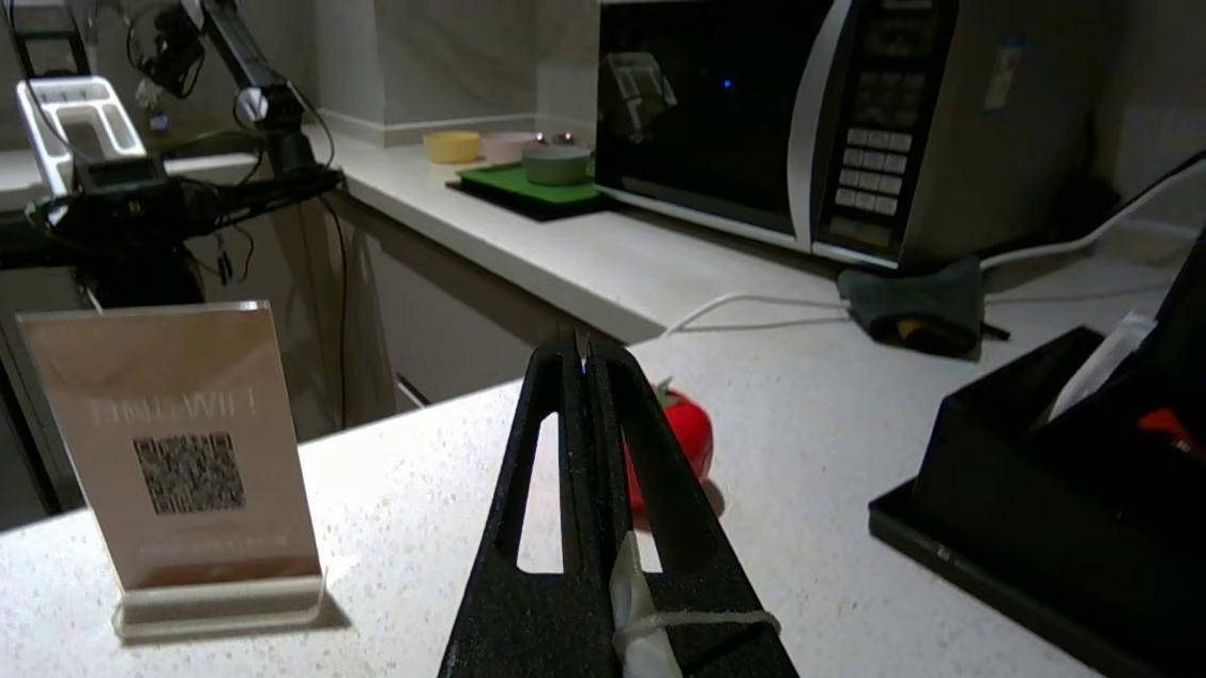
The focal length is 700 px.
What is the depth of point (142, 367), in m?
0.291
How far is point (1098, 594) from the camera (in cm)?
30.1
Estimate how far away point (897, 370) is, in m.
0.552
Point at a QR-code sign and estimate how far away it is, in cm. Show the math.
Position in the image: (191, 468)
Edge pixels: (143, 477), (238, 469)
Size in the image = sqrt((238 - 143)^2 + (477 - 469)^2) = 95 px
True size: about 4.3 cm
Depth = focal length * true size / size in the image = 700 * 4.3 / 95 = 31.7 cm
